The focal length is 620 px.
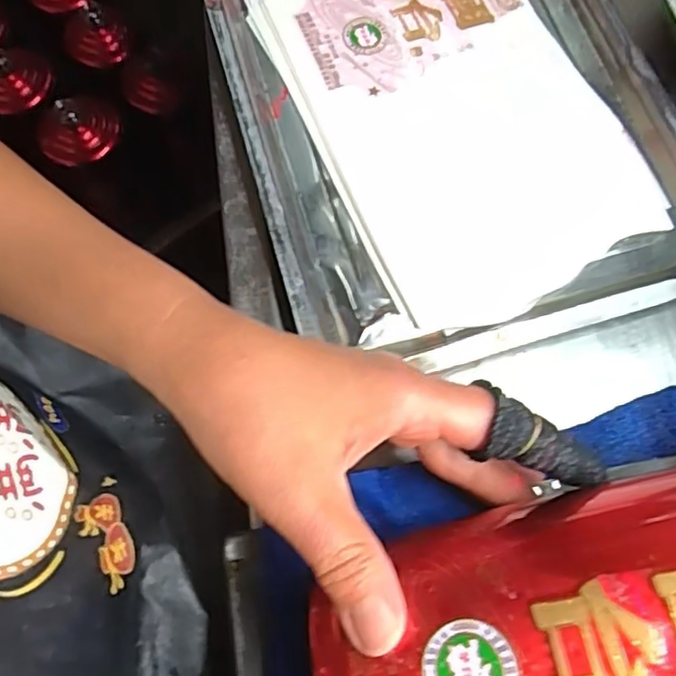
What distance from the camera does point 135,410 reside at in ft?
1.172

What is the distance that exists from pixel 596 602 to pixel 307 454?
96mm

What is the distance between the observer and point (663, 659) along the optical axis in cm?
17.5

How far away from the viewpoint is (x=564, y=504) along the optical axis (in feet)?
0.720

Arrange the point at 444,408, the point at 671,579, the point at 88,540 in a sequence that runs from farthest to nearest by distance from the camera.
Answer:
1. the point at 88,540
2. the point at 444,408
3. the point at 671,579

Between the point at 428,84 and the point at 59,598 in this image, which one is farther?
the point at 428,84

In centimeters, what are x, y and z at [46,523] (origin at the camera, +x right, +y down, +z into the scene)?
(-11.2, 7.1, 25.4)

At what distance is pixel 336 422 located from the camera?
0.680 feet

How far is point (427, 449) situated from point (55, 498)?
15.1 cm

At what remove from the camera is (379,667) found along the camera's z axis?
0.199 meters

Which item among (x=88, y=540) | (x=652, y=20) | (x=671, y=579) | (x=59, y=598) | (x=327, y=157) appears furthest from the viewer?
(x=652, y=20)

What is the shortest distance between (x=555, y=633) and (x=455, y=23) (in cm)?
35.7

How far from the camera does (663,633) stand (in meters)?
0.176

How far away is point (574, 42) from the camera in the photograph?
0.398 metres

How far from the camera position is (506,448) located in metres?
0.218

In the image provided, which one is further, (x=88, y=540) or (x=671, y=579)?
(x=88, y=540)

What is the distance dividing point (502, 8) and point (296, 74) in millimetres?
149

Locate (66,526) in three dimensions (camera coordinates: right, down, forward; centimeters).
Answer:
(-10.7, 7.4, 26.0)

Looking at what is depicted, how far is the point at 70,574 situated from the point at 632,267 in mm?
311

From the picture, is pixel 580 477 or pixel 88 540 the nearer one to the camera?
pixel 580 477

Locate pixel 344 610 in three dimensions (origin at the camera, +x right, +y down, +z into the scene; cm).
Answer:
(0.3, 8.5, 20.0)

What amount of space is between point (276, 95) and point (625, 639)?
32.8 cm

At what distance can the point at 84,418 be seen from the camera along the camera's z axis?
0.351m
